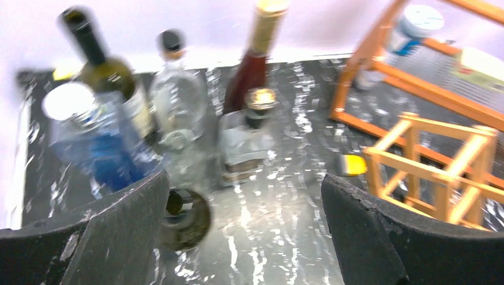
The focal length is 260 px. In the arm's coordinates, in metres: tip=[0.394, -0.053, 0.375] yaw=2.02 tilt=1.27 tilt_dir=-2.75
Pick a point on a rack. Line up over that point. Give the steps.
Rack: pixel (476, 152)
Going straight down, the gripper lands at: (209, 226)
Gap right in the image ≈ 0.358 m
Gap up in the image ≈ 0.086 m
Image right, in the arm's axes = (cos(yaw), sin(yaw)) = (cos(2.02), sin(2.02)) = (-0.434, 0.901)
Image up, in the arm's axes = (-sin(yaw), cos(yaw)) = (-0.901, -0.434)
Move = gap right * image right + gap up * image up = 0.358 * (-0.434, 0.901) + 0.086 * (-0.901, -0.434) = (-0.233, 0.285) m
Target = tip + move = (0.394, -0.053) + (-0.233, 0.285) = (0.161, 0.232) m
Distance to move = sqrt((-0.233)^2 + 0.285^2) = 0.368 m
Lined up to begin with (within 0.02 m)? 0.368 >= 0.02, so no
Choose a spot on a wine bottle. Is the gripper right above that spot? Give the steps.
Wine bottle: pixel (106, 72)
Going straight down, the gripper lands at: (209, 226)
Gap right in the image ≈ -0.153 m
Gap up in the image ≈ 0.169 m
Image right, in the arm's axes = (cos(yaw), sin(yaw)) = (cos(2.02), sin(2.02)) = (-0.434, 0.901)
Image up, in the arm's axes = (-sin(yaw), cos(yaw)) = (-0.901, -0.434)
Move = gap right * image right + gap up * image up = -0.153 * (-0.434, 0.901) + 0.169 * (-0.901, -0.434) = (-0.086, -0.211) m
Target = tip + move = (0.394, -0.053) + (-0.086, -0.211) = (0.308, -0.264) m
Distance to move = sqrt((-0.086)^2 + (-0.211)^2) = 0.228 m
Lined up (within 0.02 m)? 0.228 >= 0.02, so no
